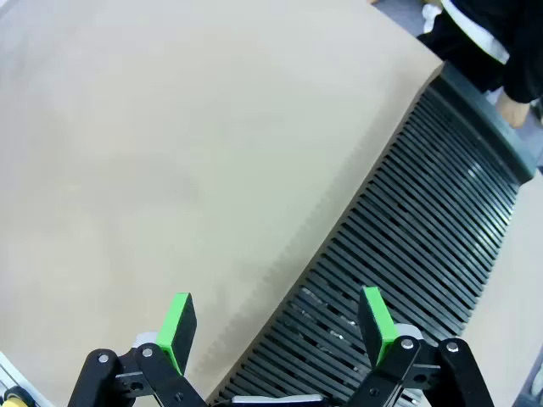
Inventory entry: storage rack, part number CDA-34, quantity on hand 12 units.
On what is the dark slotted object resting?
The dark slotted object is resting on a tan tabletop.
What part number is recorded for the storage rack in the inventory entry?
The recorded part number is CDA-34.
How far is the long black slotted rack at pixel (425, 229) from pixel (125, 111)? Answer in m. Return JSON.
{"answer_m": 0.295}
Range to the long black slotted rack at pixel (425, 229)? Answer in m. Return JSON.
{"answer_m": 0.255}
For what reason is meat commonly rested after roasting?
Meat is rested so that it retains more of its juices when it is carved.
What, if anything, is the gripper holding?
Nothing
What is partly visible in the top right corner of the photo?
It is part of a person wearing dark clothing.
